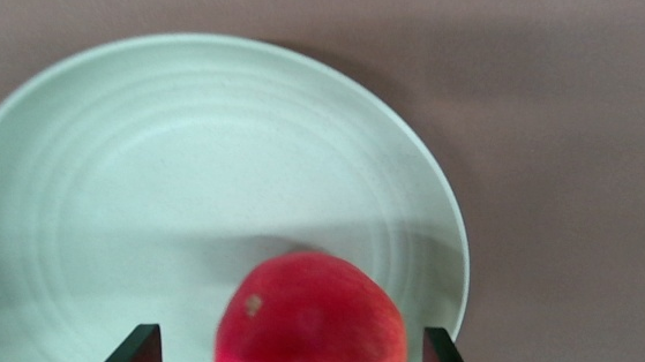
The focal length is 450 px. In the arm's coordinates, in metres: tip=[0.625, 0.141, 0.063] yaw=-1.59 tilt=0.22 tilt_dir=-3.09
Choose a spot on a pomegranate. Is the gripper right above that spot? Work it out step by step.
Pomegranate: pixel (310, 347)
Going straight down, the gripper lands at: (296, 337)
Gap right in the image ≈ 0.005 m
Gap up in the image ≈ 0.005 m (as if seen from straight overhead; perspective puts the point's pixel below the landing spot)
Image right, in the arm's axes = (cos(yaw), sin(yaw)) = (cos(-1.59), sin(-1.59)) = (-0.019, -1.000)
Image up, in the arm's axes = (-sin(yaw), cos(yaw)) = (1.000, -0.019)
Move = gap right · image right + gap up · image up = 0.005 · (-0.019, -1.000) + 0.005 · (1.000, -0.019) = (0.005, -0.005) m
New position = tip + move = (0.625, 0.141) + (0.005, -0.005) = (0.630, 0.136) m
Distance to move = √(0.005² + (-0.005)²) = 0.007 m
Lined up (within 0.02 m)? 0.007 < 0.02, so yes
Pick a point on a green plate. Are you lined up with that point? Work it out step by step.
Green plate: pixel (126, 196)
Going straight down, the gripper lands at: (296, 337)
Gap right in the image ≈ -0.080 m
Gap up in the image ≈ 0.033 m
Image right, in the arm's axes = (cos(yaw), sin(yaw)) = (cos(-1.59), sin(-1.59)) = (-0.019, -1.000)
Image up, in the arm's axes = (-sin(yaw), cos(yaw)) = (1.000, -0.019)
Move = gap right · image right + gap up · image up = -0.080 · (-0.019, -1.000) + 0.033 · (1.000, -0.019) = (0.035, 0.079) m
New position = tip + move = (0.625, 0.141) + (0.035, 0.079) = (0.660, 0.220) m
Distance to move = √(0.035² + 0.079²) = 0.086 m
Lined up (within 0.02 m)? 0.086 ≥ 0.02, so no
